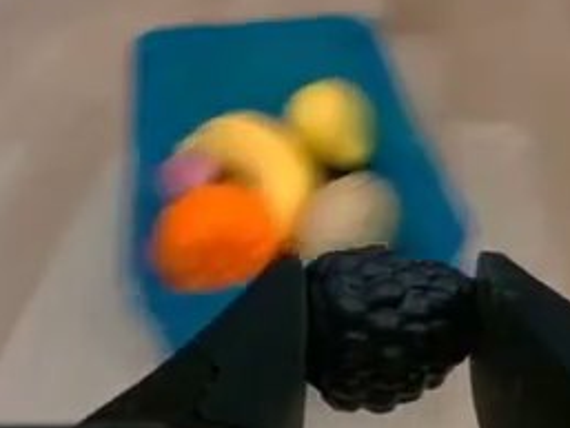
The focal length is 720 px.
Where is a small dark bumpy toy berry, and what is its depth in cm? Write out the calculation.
Pixel: (393, 304)
Opposite edges: (390, 253), (393, 406)
Size in the image = √((393 - 390)² + (406 - 253)²) = 153 px
Actual size ≈ 2.0 cm
Depth = focal length · actual size / size in the image = 720 · 2.0 / 153 = 9.4 cm
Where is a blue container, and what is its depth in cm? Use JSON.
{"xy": [211, 69], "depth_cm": 36.2}
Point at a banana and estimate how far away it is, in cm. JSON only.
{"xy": [251, 140], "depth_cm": 34.8}
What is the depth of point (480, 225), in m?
0.355
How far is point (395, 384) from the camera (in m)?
0.095
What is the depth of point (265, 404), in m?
0.064
